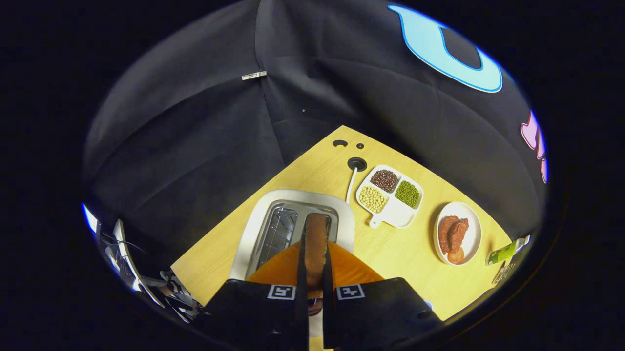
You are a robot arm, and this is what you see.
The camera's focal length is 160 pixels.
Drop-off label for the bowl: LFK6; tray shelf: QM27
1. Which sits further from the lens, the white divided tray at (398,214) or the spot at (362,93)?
The spot at (362,93).
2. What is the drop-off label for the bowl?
The drop-off label for the bowl is LFK6.
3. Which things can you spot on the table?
A toaster, a divided tray, and a bowl
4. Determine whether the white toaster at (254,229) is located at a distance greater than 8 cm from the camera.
Yes.
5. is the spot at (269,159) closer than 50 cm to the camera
No.
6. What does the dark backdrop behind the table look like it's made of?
Black fabric
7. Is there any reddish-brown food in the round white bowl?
Yes, the white bowl holds some reddish-brown food.
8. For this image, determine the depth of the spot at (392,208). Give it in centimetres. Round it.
34 cm.
